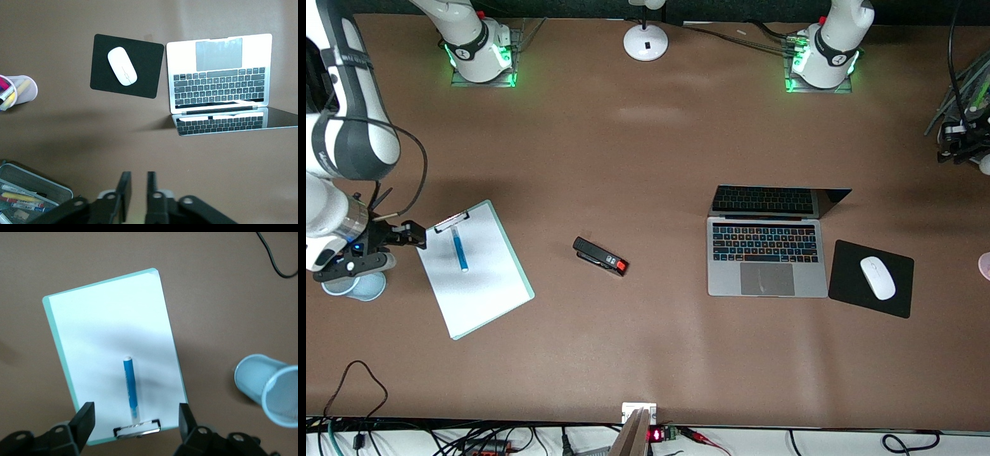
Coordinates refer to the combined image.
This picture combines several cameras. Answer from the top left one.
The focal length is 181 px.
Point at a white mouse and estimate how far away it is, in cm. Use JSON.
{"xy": [121, 66], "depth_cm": 51.8}
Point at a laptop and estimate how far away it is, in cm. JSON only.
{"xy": [219, 70], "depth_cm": 53.5}
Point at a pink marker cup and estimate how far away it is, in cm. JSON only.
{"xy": [28, 91], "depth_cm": 52.4}
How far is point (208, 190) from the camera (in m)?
0.627
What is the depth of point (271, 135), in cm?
58.0
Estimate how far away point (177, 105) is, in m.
0.559
